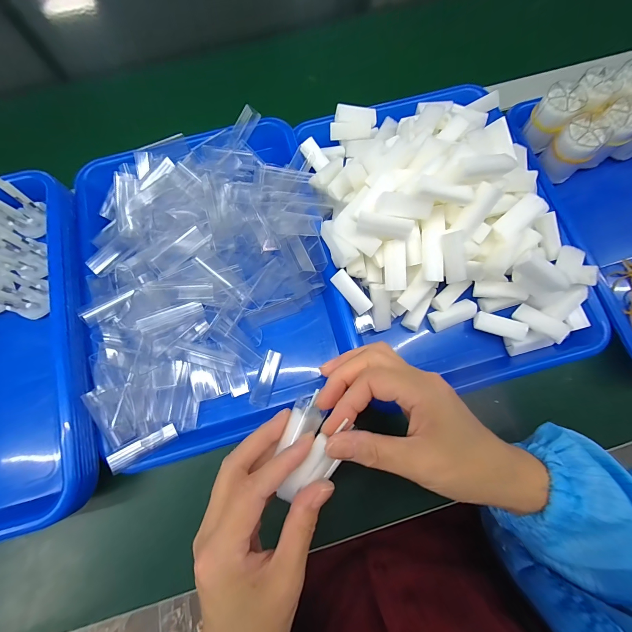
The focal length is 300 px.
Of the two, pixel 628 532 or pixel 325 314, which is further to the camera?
pixel 325 314

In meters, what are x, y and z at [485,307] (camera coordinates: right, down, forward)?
(0.175, -0.008, 0.313)

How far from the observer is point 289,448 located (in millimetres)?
200

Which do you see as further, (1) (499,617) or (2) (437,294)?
(2) (437,294)

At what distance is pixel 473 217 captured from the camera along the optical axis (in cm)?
25.8

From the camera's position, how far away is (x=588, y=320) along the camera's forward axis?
297mm

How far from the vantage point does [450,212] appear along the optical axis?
0.283 m

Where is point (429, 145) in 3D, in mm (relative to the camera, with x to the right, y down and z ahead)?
(100, -150, 267)

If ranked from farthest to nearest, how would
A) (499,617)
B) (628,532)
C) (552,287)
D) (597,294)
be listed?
(597,294) → (552,287) → (499,617) → (628,532)

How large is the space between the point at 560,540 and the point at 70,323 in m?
0.418

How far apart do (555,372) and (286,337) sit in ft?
0.907

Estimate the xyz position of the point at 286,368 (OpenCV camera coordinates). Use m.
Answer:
(-0.030, 0.053, 0.308)

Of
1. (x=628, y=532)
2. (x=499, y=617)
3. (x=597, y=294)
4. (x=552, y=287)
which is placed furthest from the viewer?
(x=597, y=294)

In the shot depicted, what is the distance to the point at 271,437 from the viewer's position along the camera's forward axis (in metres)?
0.220

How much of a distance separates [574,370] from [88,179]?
0.557 metres

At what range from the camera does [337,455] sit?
0.649 ft

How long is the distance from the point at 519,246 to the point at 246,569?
32.6 cm

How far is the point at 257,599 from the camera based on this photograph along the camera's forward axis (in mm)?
172

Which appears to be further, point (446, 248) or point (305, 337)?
point (305, 337)

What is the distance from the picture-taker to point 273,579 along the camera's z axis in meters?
0.180

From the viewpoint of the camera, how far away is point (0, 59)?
1549 mm

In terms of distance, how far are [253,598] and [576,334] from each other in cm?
35.4

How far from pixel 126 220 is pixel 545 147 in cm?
45.9
